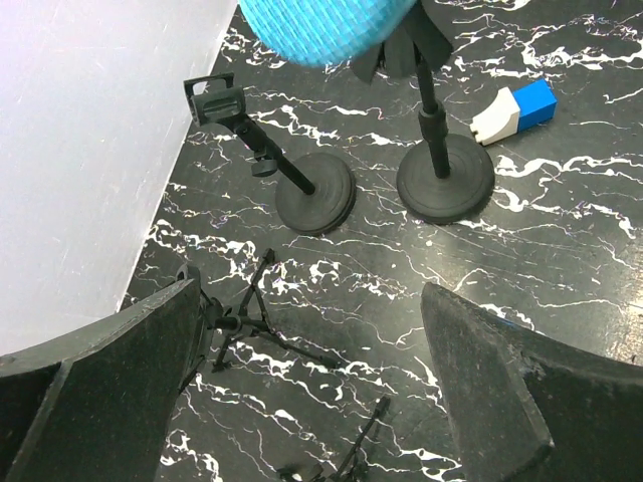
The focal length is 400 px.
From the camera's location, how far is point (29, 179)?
49.5 cm

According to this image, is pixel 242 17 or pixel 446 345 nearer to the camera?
pixel 446 345

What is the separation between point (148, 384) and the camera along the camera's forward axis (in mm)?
106

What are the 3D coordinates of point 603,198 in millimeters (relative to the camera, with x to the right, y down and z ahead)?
(296, -47, 398)

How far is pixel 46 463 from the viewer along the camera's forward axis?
69 millimetres

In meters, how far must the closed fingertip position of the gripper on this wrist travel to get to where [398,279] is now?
0.333

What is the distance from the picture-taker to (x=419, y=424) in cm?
41.9

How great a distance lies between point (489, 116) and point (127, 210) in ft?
1.743

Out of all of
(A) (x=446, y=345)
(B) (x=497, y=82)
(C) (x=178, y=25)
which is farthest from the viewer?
(C) (x=178, y=25)

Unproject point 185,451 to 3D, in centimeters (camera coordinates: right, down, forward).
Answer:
(-17.5, 28.2, 53.0)

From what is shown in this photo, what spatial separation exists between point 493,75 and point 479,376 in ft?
1.573

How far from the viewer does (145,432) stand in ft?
0.343

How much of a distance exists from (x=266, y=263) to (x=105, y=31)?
385mm

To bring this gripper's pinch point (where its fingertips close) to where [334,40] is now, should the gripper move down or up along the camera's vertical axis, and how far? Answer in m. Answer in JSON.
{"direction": "up", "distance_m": 0.067}

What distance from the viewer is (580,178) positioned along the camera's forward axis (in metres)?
0.411

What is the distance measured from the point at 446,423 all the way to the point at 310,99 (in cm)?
45.9

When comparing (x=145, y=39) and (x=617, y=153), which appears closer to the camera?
(x=617, y=153)

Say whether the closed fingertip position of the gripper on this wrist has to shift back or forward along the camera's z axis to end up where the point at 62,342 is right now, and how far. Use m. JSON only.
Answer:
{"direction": "back", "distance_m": 0.062}

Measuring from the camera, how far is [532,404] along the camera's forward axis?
7.5cm

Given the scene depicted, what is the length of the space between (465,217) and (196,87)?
1.030 feet

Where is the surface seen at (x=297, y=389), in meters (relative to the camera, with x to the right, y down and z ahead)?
(-0.020, 0.179, 0.485)

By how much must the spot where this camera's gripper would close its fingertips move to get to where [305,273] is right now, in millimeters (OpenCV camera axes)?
(-9, 20, 368)

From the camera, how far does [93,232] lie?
0.582 metres

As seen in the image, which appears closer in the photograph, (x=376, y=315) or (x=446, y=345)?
(x=446, y=345)

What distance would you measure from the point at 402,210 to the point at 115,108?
43.4 centimetres

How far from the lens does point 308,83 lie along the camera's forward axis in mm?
590

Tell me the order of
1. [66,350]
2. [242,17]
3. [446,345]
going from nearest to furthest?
[66,350]
[446,345]
[242,17]
